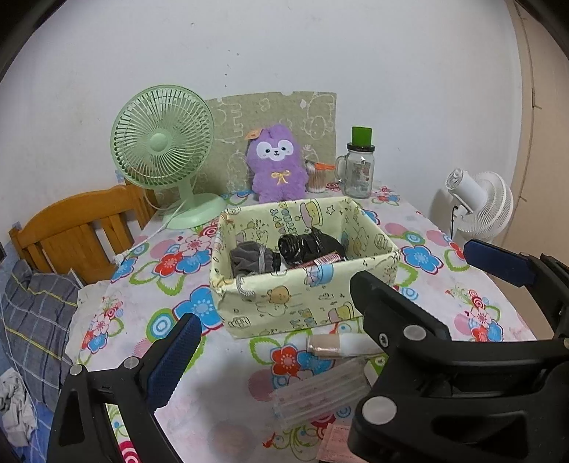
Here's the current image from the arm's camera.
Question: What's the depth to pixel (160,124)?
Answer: The depth is 339 mm.

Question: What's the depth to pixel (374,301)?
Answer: The depth is 79 mm.

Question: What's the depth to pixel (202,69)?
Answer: The depth is 467 mm.

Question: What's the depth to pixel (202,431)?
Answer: The depth is 145 mm.

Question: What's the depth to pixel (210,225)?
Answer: The depth is 498 mm.

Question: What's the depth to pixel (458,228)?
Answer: The depth is 651 mm.

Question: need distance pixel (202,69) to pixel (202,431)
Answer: Roughly 724 mm.

